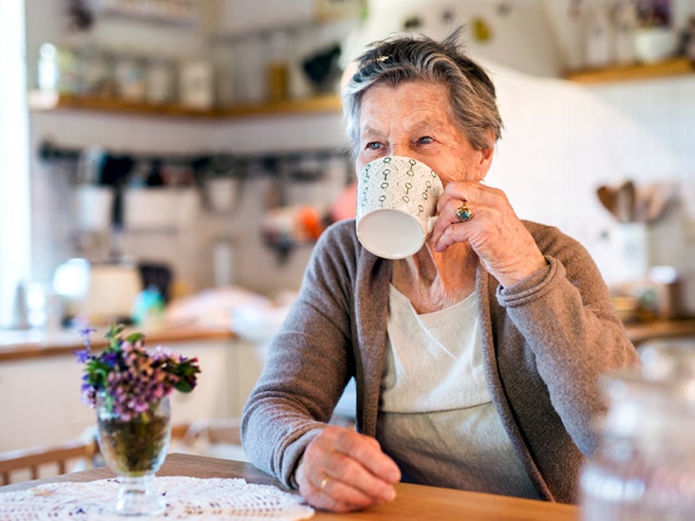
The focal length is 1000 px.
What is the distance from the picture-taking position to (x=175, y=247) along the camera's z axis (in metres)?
4.49

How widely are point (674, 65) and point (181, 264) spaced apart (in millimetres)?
2275

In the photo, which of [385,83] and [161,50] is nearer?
[385,83]

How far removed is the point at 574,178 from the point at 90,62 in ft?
6.64

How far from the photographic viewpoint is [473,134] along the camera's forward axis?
152 centimetres

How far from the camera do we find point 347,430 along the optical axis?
1.14 metres

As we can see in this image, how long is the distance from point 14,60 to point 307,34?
4.01ft

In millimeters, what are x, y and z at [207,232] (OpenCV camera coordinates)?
(-645, -131, 4613)

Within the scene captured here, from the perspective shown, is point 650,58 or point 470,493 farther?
point 650,58

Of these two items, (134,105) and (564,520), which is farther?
(134,105)

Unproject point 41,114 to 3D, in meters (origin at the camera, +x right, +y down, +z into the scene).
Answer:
(-1.22, -0.58, 3.98)

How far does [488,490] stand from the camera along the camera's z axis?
1.44 m

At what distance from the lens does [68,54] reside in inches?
157

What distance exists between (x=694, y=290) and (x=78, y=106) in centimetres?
245

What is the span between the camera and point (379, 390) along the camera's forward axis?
1506mm

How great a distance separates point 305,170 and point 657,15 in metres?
1.59

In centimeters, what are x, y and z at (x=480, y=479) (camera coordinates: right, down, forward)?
(19, 32, 144)

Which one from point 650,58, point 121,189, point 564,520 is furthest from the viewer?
point 121,189

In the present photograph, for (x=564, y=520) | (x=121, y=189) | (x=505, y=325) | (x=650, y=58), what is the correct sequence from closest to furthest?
1. (x=564, y=520)
2. (x=505, y=325)
3. (x=650, y=58)
4. (x=121, y=189)

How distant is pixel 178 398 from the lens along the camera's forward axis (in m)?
3.31

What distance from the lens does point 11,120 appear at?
3971 millimetres

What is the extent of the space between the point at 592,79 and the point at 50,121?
2.12m

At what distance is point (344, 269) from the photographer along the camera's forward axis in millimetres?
1608
